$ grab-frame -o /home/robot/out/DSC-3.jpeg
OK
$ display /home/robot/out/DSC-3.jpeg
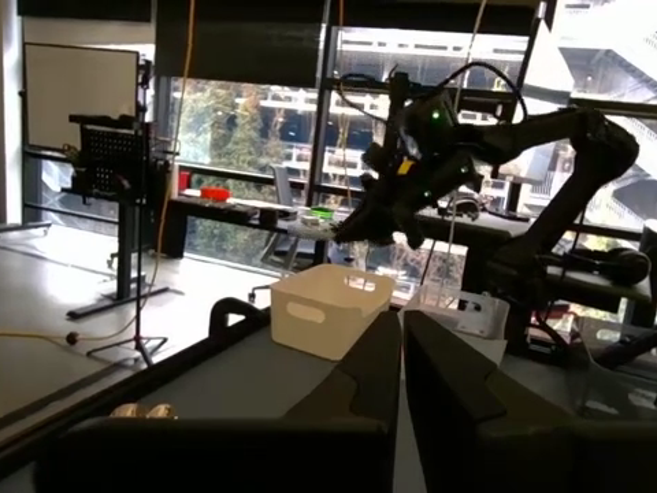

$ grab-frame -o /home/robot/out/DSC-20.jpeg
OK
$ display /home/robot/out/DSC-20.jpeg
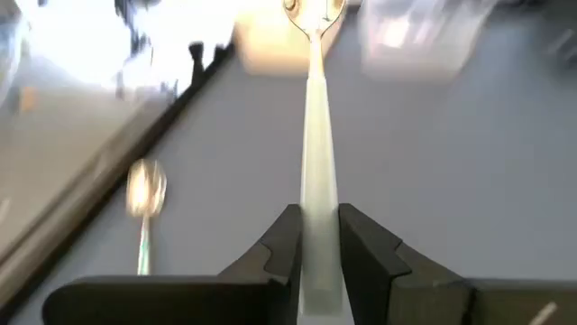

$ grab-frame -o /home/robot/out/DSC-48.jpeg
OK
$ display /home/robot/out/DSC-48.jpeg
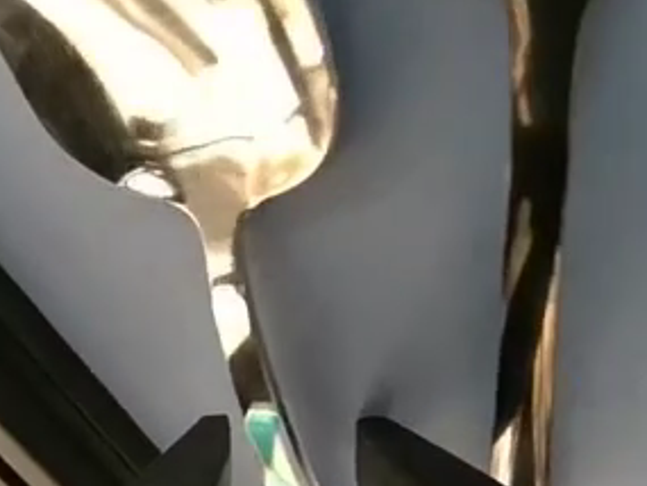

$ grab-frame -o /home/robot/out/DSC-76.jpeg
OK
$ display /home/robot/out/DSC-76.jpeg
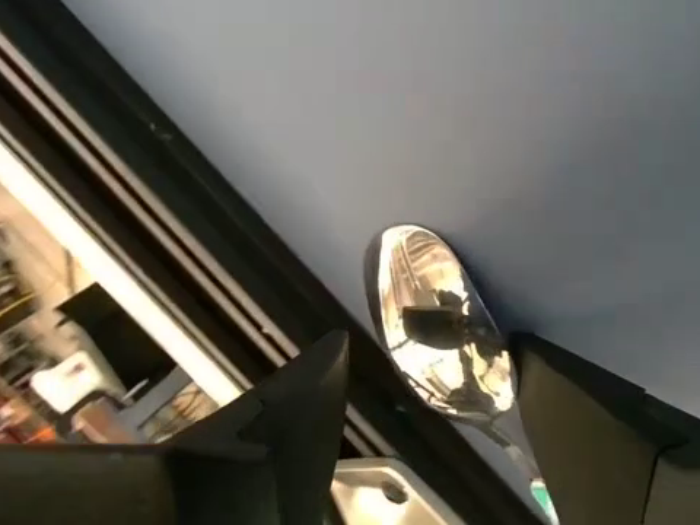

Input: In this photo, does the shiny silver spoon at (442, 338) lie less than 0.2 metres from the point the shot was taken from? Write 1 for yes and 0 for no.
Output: 1
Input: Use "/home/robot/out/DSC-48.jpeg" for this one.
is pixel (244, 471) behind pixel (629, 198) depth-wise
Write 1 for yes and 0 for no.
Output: 1
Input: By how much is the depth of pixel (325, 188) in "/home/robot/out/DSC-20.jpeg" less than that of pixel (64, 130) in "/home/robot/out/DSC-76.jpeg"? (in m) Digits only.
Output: 0.04
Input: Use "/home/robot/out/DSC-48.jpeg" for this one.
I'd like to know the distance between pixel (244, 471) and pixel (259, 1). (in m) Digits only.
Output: 0.08
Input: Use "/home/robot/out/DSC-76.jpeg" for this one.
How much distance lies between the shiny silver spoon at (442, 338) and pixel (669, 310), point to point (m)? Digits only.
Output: 0.05
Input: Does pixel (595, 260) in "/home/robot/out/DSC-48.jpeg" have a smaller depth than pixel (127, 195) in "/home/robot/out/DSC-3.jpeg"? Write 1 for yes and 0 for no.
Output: 1
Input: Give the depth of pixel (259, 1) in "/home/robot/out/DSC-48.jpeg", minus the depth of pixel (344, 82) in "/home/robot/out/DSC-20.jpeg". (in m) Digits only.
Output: -0.32
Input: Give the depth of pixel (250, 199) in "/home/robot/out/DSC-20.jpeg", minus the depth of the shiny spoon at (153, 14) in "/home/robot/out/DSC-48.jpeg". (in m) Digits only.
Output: 0.20
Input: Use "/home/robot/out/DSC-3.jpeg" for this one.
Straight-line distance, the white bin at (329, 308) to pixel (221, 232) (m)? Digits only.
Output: 3.37
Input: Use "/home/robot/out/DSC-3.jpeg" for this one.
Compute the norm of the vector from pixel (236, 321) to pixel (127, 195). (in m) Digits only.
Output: 1.93
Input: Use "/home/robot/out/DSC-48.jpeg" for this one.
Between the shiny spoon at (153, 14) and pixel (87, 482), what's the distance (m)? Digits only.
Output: 0.08
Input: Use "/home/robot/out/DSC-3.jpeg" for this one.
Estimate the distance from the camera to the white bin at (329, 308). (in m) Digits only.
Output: 0.59
